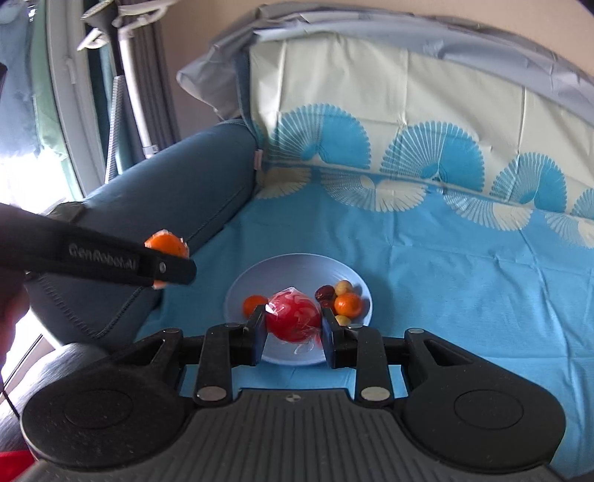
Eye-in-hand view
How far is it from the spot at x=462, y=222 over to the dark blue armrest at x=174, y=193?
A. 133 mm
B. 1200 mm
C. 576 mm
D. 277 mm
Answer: C
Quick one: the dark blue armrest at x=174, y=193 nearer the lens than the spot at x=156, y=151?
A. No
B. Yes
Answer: B
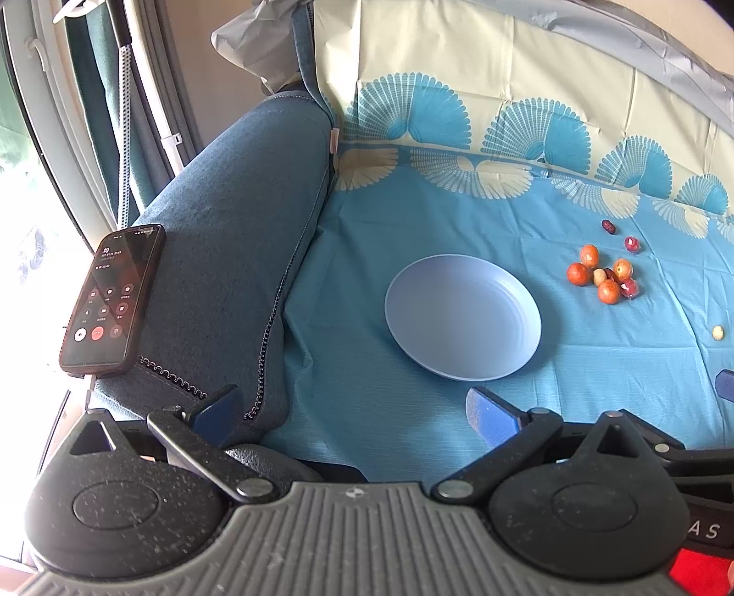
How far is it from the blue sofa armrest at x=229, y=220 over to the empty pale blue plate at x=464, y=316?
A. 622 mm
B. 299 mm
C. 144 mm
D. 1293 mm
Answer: B
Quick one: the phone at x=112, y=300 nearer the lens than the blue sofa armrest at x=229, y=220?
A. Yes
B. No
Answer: A
